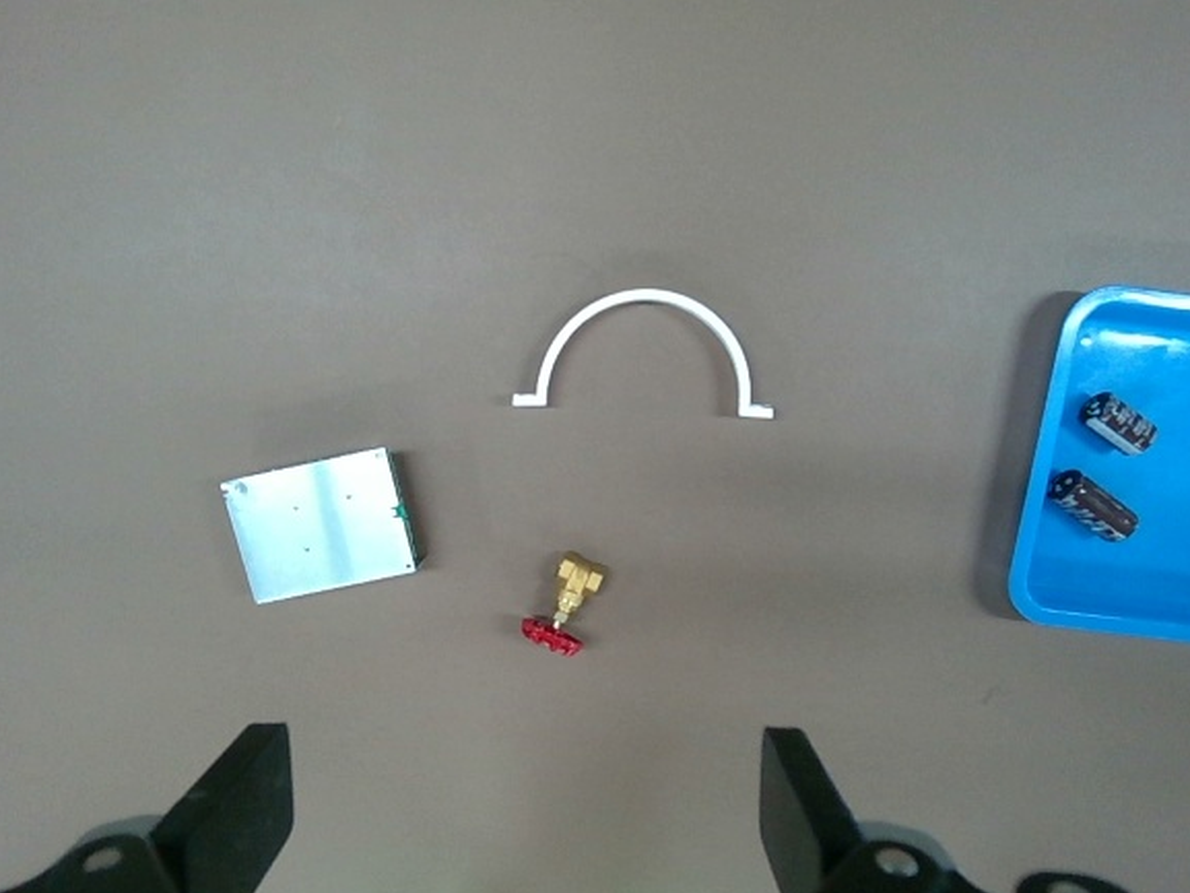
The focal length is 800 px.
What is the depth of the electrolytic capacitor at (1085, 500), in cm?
58.1
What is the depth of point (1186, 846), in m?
0.69
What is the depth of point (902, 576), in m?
0.65
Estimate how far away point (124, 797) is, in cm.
68.0
